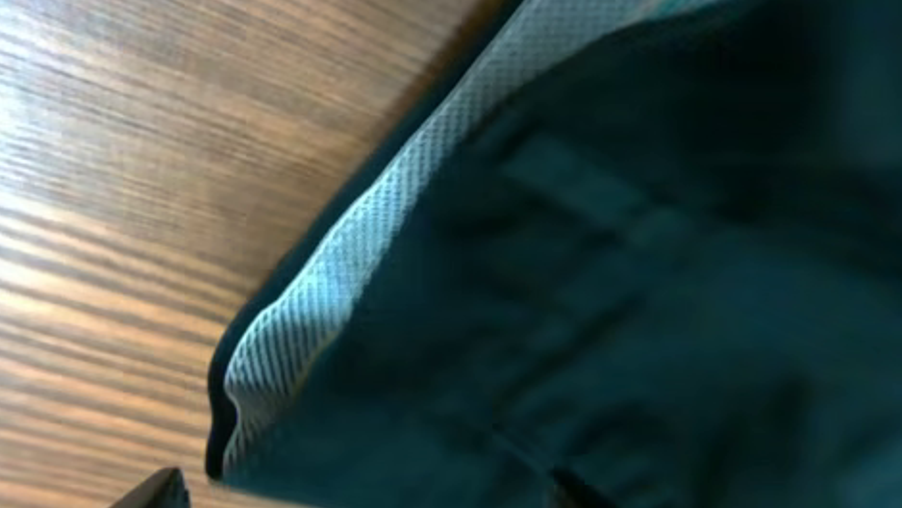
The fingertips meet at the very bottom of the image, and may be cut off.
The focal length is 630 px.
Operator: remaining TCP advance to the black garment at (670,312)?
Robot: About 0.055 m, forward only.
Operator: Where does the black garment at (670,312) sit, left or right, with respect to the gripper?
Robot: Right for the black garment at (670,312).
